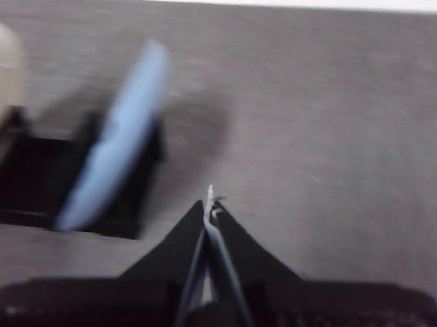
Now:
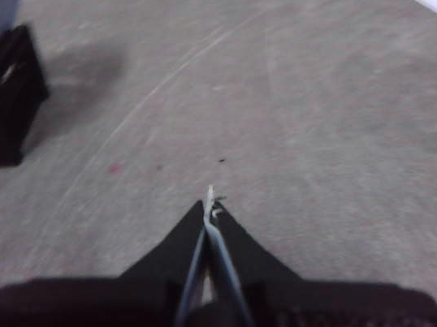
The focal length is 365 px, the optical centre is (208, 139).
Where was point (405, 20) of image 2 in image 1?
out of view
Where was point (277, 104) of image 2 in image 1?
[373, 212]
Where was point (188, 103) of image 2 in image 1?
[286, 193]
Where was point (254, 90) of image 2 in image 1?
[352, 187]
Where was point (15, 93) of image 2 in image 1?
[145, 179]
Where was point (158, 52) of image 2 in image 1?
[263, 113]
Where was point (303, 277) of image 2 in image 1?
on the gripper
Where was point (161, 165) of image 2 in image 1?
hidden
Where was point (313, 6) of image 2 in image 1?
[434, 64]
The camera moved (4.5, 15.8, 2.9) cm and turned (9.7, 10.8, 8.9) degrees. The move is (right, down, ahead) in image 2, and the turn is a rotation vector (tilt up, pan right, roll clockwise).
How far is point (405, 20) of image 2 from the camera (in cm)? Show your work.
Same point in image 1: out of view, so can't triangulate
Depth by eye ≈ 53.5 cm
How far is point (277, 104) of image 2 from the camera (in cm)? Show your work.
Same point in image 1: (373, 212)
Lens distortion: small
Without the rotation = (373, 212) rotated by (-9.7, -10.8, -8.9) degrees = (314, 251)
Disparity in y = 251 − 104 = 147 px
Pixels from centre = 251 − 139 = 112 px
Depth = (focal length × move down − pixels from centre × move ahead) ÷ disparity = (365 × 15.8 − 112 × 2.9) ÷ 147 = (5767 − 324.8) ÷ 147 = 5442.2 ÷ 147 = 37.0 cm
